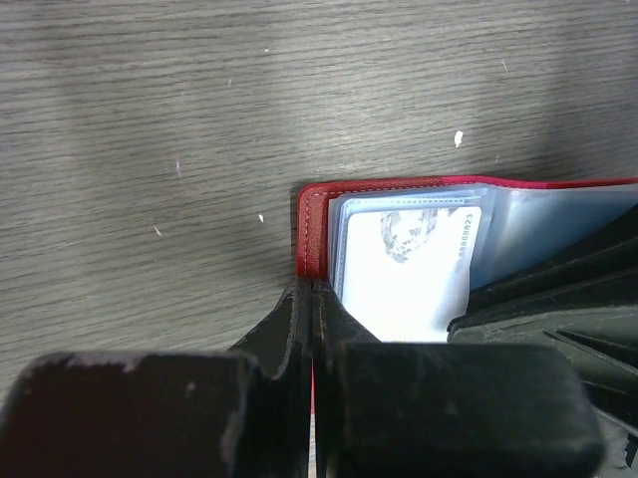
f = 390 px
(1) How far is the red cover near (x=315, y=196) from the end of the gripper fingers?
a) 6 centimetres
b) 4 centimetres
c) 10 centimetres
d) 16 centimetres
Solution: b)
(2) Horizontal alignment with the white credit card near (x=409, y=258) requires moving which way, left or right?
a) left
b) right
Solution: b)
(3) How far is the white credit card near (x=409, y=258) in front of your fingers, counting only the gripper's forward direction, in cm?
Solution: 1 centimetre
